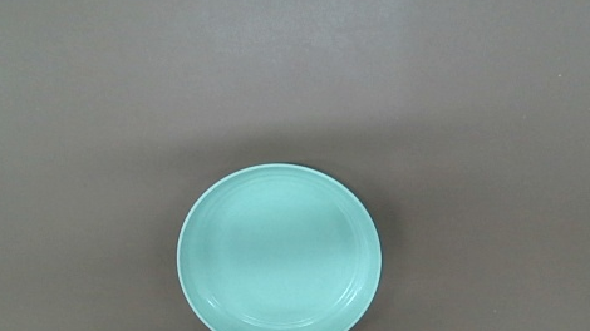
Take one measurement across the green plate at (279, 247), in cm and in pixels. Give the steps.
True size ≈ 19.6 cm
Edges: (177, 258), (380, 258)
Size in the image = 380 - 177 = 203 px
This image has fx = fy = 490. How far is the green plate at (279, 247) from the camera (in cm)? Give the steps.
Distance from the camera = focal length · true size / size in the image = 490 · 19.6 / 203 = 47.3 cm
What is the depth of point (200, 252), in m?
0.481
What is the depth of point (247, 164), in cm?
47.4
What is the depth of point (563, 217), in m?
0.482
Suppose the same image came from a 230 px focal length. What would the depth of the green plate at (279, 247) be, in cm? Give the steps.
Distance from the camera = focal length · true size / size in the image = 230 · 19.6 / 203 = 22.2 cm
